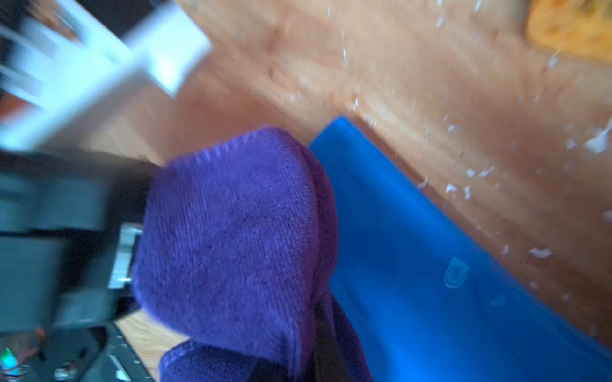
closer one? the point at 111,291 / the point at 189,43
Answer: The point at 111,291.
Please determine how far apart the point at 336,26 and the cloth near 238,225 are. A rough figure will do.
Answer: 19 cm.
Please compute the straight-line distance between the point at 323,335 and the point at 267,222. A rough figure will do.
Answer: 4 cm.
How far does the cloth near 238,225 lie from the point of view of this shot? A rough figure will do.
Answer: 7 cm.
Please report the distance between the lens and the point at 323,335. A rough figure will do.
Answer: 7 cm.
